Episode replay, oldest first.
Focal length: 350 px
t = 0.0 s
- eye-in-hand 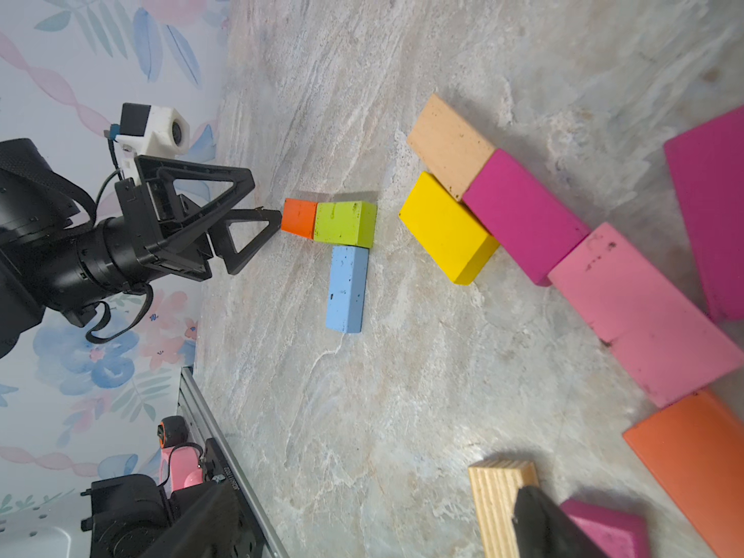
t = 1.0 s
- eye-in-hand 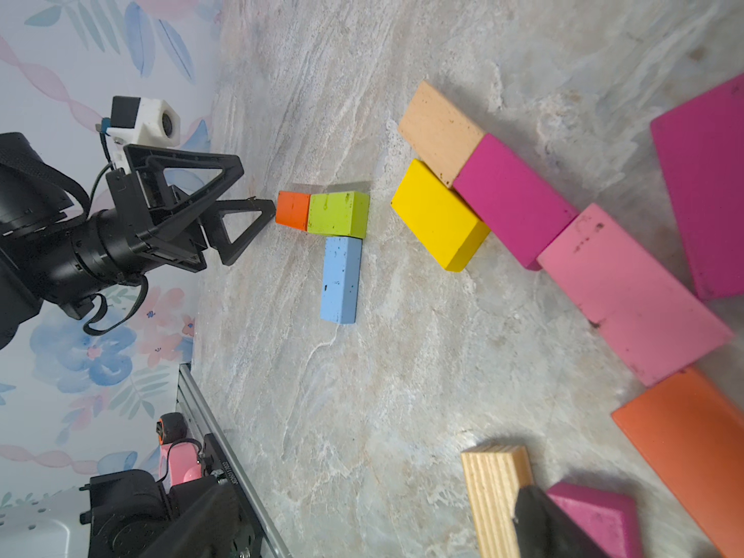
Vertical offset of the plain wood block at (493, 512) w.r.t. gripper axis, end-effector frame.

6.7 cm down

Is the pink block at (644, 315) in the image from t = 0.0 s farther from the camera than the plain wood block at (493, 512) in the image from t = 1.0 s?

no

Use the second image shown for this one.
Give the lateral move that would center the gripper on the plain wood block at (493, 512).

5.3 cm to the right

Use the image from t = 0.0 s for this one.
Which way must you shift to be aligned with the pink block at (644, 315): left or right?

right

